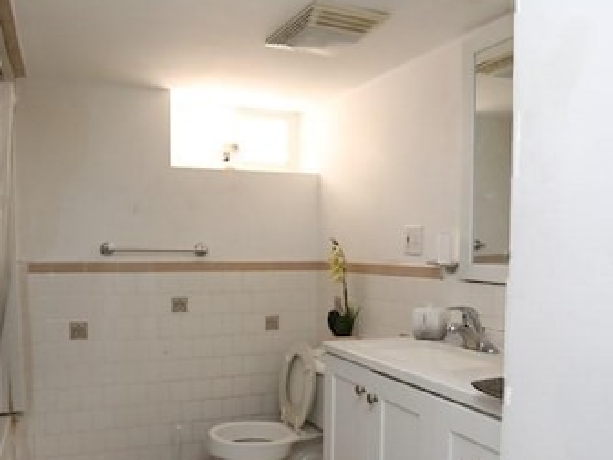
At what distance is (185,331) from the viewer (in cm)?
303

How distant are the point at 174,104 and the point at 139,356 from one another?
1413 millimetres

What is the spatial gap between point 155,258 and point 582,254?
2489 mm

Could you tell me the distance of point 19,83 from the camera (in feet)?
9.06

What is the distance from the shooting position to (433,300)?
2.41 m

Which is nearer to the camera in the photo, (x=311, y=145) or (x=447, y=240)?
(x=447, y=240)

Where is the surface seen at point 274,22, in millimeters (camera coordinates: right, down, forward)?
(-123, -734, 2149)

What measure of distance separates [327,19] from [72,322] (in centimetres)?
188

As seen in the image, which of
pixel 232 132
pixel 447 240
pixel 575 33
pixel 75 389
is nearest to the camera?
pixel 575 33

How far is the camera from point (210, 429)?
2780 mm

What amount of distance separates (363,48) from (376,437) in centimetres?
152

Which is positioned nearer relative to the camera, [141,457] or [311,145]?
[141,457]

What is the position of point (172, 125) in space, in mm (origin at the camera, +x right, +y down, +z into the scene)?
(-755, -575, 3226)

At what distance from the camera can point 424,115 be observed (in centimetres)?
251

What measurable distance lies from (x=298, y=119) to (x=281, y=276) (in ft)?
3.22

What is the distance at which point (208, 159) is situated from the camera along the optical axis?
3317mm

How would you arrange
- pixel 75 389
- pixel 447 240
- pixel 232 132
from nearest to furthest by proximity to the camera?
pixel 447 240 < pixel 75 389 < pixel 232 132

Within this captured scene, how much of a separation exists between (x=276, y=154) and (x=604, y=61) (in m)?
2.79

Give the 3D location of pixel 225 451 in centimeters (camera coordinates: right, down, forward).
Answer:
(-37, 101, 249)

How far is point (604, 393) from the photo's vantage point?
759mm

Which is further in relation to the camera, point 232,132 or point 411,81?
point 232,132

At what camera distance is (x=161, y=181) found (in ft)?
9.95

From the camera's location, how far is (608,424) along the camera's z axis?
0.75 meters
